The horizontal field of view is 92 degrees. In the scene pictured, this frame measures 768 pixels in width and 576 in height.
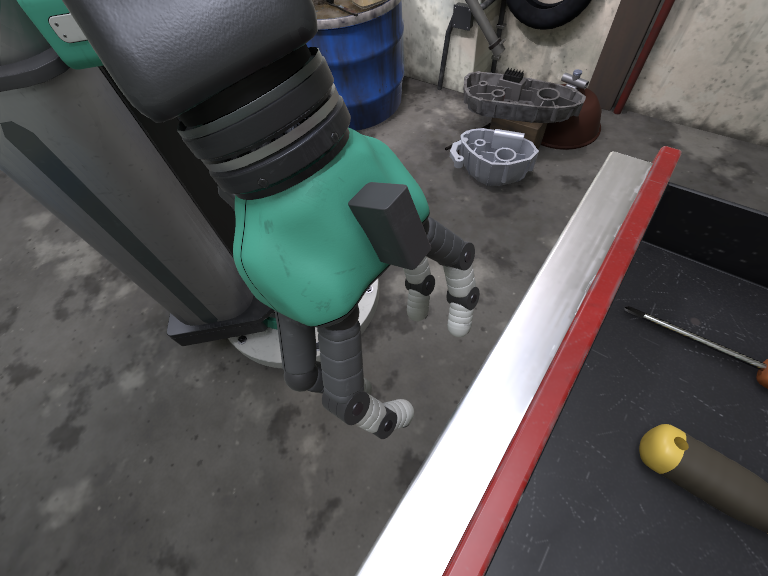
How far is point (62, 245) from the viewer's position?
1332mm

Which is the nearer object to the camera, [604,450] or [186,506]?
[604,450]

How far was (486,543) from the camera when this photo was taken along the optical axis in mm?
180

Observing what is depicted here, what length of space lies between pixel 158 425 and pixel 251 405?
24.1cm

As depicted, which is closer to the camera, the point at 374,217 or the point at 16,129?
the point at 374,217

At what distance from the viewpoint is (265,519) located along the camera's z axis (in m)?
0.816

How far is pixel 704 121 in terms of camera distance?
4.413ft

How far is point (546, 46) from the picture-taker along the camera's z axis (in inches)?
57.94

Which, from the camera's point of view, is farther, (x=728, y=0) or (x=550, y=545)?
(x=728, y=0)

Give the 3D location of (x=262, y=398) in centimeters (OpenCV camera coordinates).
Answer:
(-31.6, 28.7, 96.4)

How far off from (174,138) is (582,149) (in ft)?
4.372

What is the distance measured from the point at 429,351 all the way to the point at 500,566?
74.7 centimetres

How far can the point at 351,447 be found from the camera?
880 millimetres

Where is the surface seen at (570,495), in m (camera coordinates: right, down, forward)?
(0.134, 0.149, 0.266)

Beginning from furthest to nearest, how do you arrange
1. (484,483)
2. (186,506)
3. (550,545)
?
(186,506)
(550,545)
(484,483)

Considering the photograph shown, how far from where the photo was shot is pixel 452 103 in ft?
5.228

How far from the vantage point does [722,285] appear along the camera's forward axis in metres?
0.345

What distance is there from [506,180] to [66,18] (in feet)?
3.761

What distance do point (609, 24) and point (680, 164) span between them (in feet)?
1.812

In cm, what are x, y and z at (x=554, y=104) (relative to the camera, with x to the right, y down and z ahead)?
(56.1, -60.4, 122.0)

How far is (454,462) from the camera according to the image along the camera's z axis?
0.202 metres

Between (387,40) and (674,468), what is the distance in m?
1.461

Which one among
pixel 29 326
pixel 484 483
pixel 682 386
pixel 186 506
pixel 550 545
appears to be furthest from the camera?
pixel 29 326
